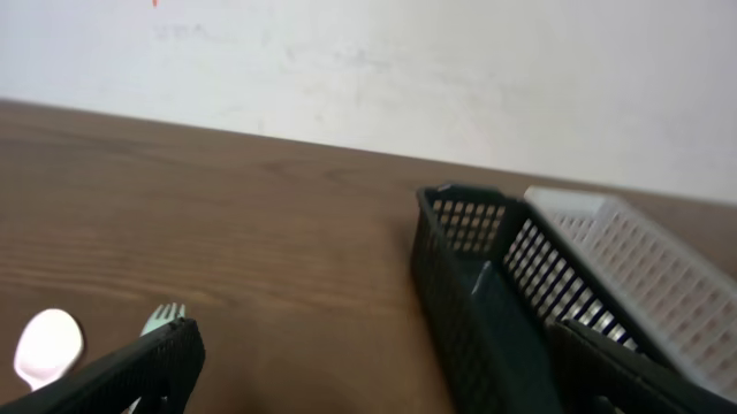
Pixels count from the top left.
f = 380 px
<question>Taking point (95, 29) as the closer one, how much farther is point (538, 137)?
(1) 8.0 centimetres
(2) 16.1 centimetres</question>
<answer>(2)</answer>
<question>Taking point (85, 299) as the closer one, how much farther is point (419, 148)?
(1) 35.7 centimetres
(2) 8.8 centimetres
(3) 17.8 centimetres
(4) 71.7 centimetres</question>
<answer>(1)</answer>
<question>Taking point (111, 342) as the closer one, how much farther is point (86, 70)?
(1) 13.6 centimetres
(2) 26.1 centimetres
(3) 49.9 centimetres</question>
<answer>(2)</answer>
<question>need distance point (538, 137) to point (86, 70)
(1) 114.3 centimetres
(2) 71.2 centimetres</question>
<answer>(2)</answer>
